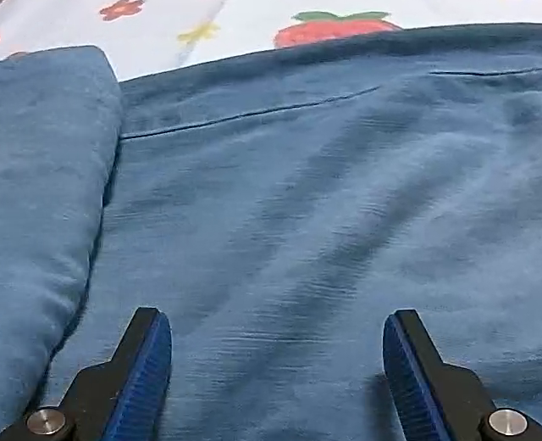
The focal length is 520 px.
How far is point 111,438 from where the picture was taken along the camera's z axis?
7.9 centimetres

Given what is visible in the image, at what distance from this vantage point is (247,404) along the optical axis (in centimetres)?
12.8

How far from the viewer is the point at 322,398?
12.9 centimetres

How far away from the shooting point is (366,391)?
0.427 feet

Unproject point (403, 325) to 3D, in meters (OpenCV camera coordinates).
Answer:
(0.029, 0.023, 0.111)

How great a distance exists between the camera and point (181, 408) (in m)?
0.127

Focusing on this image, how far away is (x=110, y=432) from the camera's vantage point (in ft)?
0.263

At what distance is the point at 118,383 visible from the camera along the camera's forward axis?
0.303 feet

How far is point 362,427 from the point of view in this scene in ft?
0.404

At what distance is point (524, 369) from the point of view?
0.128m

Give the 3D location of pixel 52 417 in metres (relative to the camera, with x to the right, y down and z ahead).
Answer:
(-0.037, 0.033, 0.079)

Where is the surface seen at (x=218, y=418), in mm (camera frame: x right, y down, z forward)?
(-13, 50, 125)
